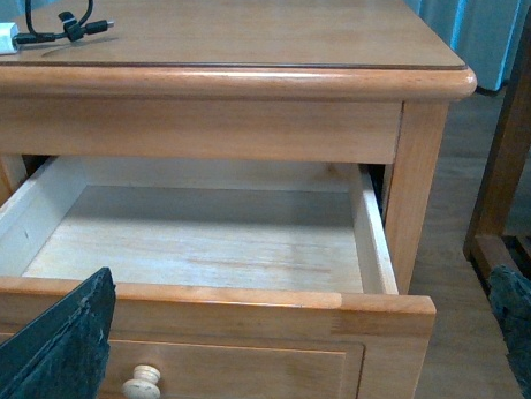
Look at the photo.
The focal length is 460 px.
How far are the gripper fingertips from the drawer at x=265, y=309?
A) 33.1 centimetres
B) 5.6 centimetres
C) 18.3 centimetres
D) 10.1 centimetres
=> C
